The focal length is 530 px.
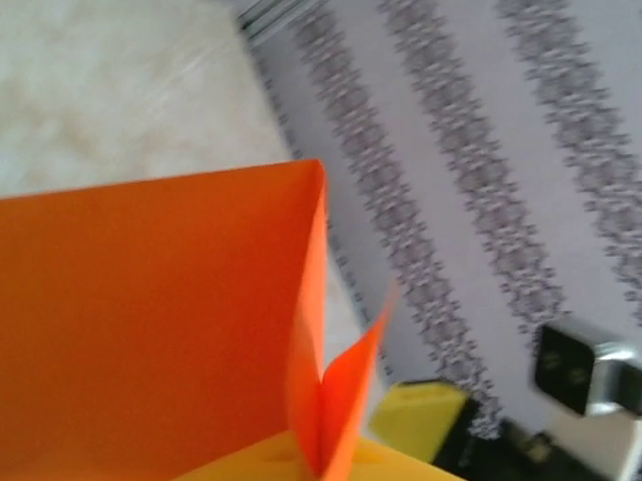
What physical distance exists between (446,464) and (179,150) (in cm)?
38.7

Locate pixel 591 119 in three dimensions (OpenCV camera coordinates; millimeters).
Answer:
(325, -145, 645)

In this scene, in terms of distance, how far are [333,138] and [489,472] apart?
59.7 cm

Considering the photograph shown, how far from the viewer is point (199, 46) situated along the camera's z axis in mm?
643

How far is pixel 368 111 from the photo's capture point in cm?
77.0

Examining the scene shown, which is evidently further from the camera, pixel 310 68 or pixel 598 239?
pixel 310 68

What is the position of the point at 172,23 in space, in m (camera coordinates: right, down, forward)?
(-0.171, -0.248, 0.615)

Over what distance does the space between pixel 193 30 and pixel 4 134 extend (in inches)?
13.07

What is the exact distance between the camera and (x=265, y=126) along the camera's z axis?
2.310 ft

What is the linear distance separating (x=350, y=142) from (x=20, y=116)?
0.478 meters

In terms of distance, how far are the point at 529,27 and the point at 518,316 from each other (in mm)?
368

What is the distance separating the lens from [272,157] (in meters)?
0.688

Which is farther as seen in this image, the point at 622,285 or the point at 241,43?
the point at 241,43

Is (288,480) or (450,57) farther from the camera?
(450,57)

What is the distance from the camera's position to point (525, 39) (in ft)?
2.191

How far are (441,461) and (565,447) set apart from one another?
2.85 inches

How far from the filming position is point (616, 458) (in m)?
0.231

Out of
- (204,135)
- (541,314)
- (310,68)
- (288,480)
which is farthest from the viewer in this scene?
(310,68)

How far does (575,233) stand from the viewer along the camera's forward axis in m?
0.667

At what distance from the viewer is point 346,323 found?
2.248ft

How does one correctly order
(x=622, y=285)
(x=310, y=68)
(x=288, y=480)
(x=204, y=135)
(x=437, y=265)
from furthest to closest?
(x=310, y=68) > (x=437, y=265) > (x=622, y=285) > (x=204, y=135) > (x=288, y=480)

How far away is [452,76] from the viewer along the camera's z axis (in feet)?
2.340

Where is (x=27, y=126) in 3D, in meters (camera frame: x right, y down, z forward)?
(-0.219, -0.085, 0.396)
